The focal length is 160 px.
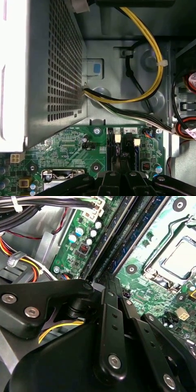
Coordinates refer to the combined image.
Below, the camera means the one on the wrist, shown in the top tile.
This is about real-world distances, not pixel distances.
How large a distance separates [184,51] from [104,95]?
101 millimetres

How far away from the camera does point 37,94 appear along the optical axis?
0.063 metres

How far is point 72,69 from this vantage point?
126 mm

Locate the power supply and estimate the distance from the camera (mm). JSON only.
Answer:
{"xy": [41, 69], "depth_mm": 66}

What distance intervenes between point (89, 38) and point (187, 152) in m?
0.194

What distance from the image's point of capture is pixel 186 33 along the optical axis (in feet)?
0.585

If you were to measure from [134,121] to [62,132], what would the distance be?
0.089m

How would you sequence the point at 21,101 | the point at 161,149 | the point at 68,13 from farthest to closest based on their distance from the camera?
the point at 161,149
the point at 68,13
the point at 21,101

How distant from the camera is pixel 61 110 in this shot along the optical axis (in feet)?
0.307

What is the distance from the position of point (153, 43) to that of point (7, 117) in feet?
0.367

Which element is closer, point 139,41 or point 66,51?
point 66,51

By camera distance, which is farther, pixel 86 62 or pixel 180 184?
pixel 86 62

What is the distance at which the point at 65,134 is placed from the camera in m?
0.195

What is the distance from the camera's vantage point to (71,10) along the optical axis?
0.120 m

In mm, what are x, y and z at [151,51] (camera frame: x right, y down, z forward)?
(69, -60, 205)

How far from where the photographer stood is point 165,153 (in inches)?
7.66

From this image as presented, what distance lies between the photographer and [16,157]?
0.186 meters

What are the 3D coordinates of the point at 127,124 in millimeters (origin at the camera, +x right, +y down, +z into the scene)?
(37, 32, 198)
